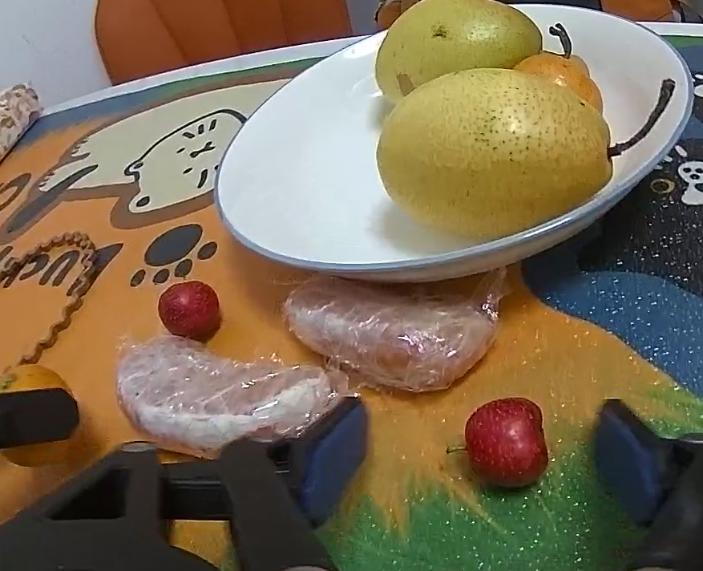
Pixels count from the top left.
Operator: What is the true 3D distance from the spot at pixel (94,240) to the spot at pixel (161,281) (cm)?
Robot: The estimated distance from the spot at pixel (161,281) to the spot at pixel (94,240) is 9.7 cm.
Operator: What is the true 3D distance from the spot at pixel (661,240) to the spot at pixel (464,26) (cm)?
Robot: The estimated distance from the spot at pixel (464,26) to the spot at pixel (661,240) is 12.7 cm.
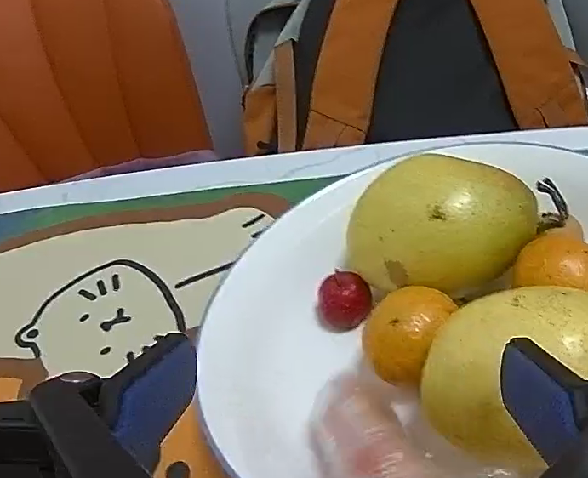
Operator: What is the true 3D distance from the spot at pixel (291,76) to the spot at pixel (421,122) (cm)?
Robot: The estimated distance from the spot at pixel (421,122) to the spot at pixel (291,76) is 15.1 cm.
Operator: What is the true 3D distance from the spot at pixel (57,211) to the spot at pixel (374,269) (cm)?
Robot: The estimated distance from the spot at pixel (374,269) to the spot at pixel (57,211) is 31.2 cm.
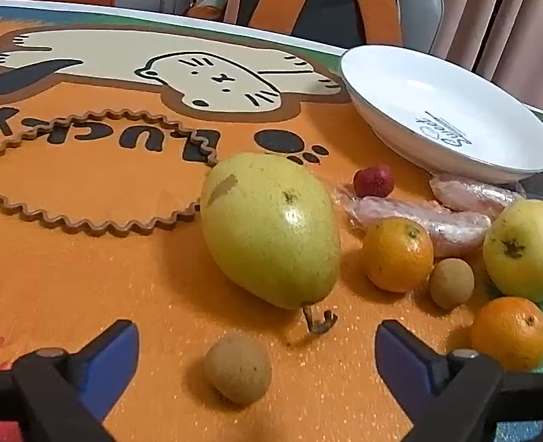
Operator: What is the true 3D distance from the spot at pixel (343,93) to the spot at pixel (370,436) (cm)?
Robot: The estimated distance from the spot at pixel (370,436) to the spot at pixel (343,93) is 33.0 cm.
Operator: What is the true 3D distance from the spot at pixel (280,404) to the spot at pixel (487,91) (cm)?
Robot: The estimated distance from the spot at pixel (487,91) to the spot at pixel (280,404) is 39.5 cm.
